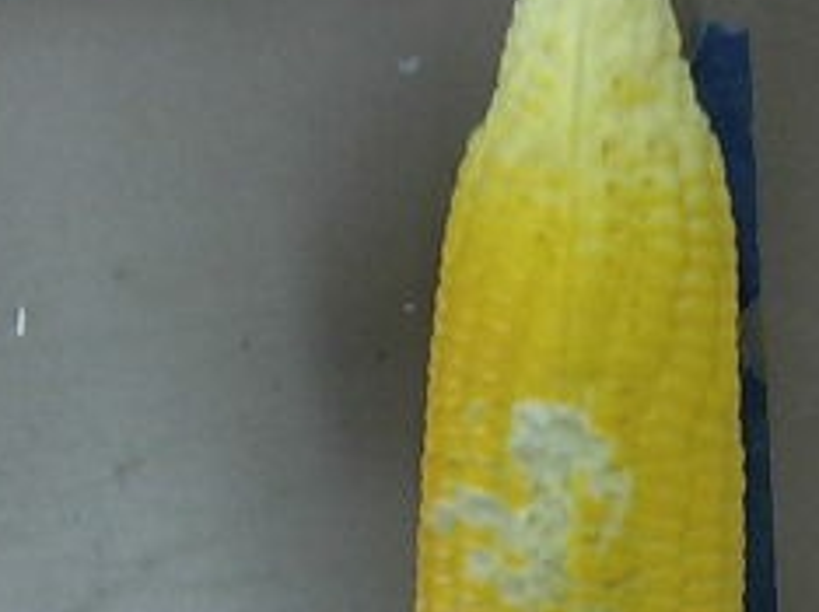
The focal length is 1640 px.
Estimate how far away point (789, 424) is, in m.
0.28
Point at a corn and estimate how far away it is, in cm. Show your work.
Pixel: (582, 438)
Edge pixels: (422, 502), (740, 512)
Size in pixels = √((740 − 422)² + (512 − 502)²) = 318 px
Physical size ≈ 4.6 cm
Depth = focal length × physical size / size in pixels = 1640 × 4.6 / 318 = 23.7 cm
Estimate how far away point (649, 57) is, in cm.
22.2
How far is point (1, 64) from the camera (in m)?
0.25
